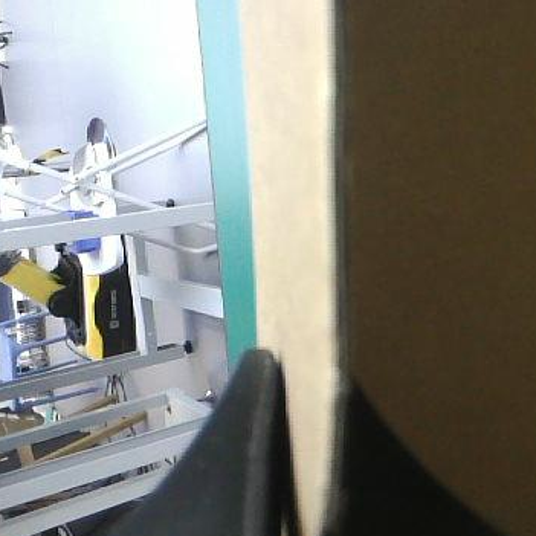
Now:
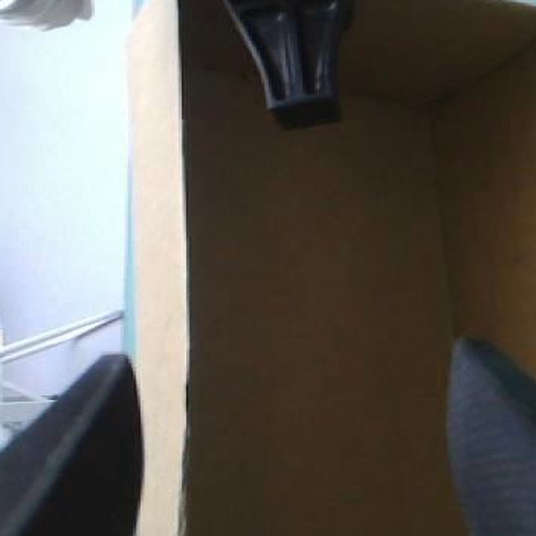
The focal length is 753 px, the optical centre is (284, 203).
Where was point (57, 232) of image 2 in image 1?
[148, 38]
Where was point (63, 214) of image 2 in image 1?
[151, 18]
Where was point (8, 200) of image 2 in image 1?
[96, 9]
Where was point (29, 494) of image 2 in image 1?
on the gripper
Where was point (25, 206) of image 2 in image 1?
[113, 14]
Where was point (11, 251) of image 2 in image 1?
[107, 62]
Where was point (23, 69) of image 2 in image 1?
out of view
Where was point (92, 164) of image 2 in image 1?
out of view
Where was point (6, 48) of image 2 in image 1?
out of view
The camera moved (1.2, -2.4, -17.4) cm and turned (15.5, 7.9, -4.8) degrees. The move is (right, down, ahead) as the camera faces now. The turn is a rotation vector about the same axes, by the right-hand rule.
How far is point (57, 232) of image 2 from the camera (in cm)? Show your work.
Same point in image 1: (148, 38)
Lens distortion: small
With the camera's turn undone = (148, 38) rotated by (-15.5, -7.9, 4.8) degrees = (48, 227)
Disparity in x = 48 − 57 = -9 px, too small to triangulate
Estimated depth ≈ 303.0 cm
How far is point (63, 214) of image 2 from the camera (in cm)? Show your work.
Same point in image 1: (151, 18)
Lens distortion: small
With the camera's turn undone = (151, 18) rotated by (-15.5, -7.9, 4.8) degrees = (54, 208)
Disparity in x = 54 − 63 = -9 px, too small to triangulate
Estimated depth ≈ 299.6 cm
